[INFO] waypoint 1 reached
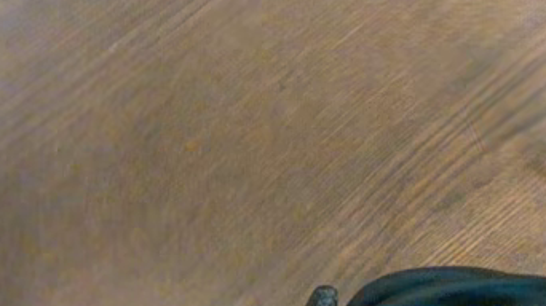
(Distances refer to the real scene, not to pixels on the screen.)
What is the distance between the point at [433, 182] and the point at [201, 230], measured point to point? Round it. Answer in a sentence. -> I'd say 12 cm.
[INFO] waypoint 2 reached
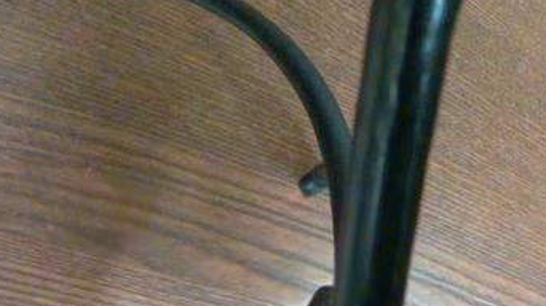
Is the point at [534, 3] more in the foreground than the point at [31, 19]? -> No.
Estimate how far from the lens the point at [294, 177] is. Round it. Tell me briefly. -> Roughly 20 cm.
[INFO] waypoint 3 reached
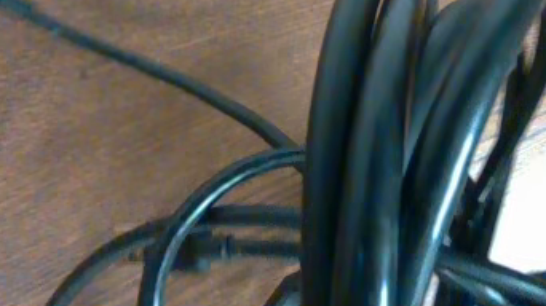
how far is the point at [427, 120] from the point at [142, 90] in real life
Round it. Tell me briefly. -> Around 18 cm, point to point.
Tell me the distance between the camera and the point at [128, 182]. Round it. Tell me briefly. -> 23 cm from the camera.
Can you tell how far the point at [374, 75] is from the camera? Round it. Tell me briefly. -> Estimated at 7 cm.
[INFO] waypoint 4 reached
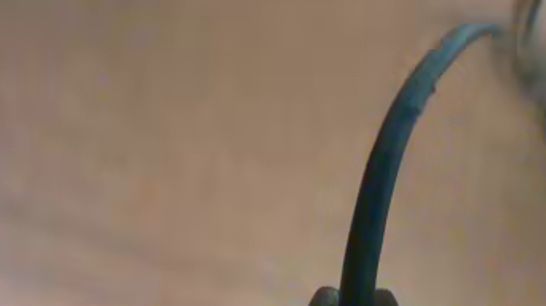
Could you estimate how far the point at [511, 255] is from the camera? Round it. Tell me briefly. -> About 30 cm from the camera.
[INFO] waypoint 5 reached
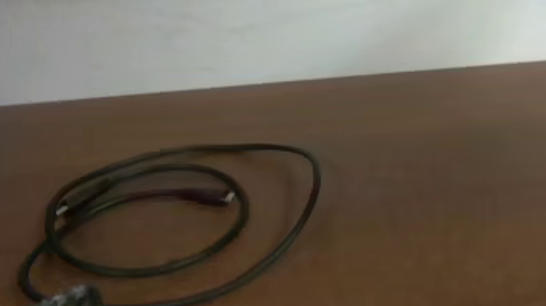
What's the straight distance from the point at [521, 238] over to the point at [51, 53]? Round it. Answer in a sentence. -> My estimate is 52 cm.
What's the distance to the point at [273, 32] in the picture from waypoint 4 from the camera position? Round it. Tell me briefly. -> Approximately 30 cm.
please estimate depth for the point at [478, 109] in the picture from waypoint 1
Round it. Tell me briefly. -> About 26 cm from the camera.
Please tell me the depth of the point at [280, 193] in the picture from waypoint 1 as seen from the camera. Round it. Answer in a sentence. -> That's 27 cm.
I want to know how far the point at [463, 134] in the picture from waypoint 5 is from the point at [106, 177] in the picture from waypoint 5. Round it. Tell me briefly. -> approx 33 cm
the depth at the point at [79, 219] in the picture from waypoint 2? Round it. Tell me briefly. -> 18 cm or so.
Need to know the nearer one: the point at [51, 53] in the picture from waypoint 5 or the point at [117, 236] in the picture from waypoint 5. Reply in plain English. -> The point at [117, 236] in the picture from waypoint 5, it seems.
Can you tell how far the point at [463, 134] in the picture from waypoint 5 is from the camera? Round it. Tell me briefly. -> 49 cm from the camera.
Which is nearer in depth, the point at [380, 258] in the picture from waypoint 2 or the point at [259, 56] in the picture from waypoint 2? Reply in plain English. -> The point at [380, 258] in the picture from waypoint 2, it seems.
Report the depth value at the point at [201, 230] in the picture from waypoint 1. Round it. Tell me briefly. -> Approximately 28 cm.
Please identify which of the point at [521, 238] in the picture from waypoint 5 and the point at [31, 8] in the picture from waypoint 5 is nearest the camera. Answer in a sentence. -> Pretty sure it's the point at [521, 238] in the picture from waypoint 5.
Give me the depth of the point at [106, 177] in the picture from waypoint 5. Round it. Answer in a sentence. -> Its depth is about 48 cm.
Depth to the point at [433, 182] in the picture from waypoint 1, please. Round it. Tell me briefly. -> Roughly 26 cm.
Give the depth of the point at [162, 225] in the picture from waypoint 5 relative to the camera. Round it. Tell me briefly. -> Roughly 42 cm.
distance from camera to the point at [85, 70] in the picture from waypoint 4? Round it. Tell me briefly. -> Roughly 28 cm.
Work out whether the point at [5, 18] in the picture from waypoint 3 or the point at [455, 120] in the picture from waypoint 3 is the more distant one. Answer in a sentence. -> The point at [5, 18] in the picture from waypoint 3, it's more distant.
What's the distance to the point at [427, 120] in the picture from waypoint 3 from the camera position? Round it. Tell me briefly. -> 7 cm from the camera.
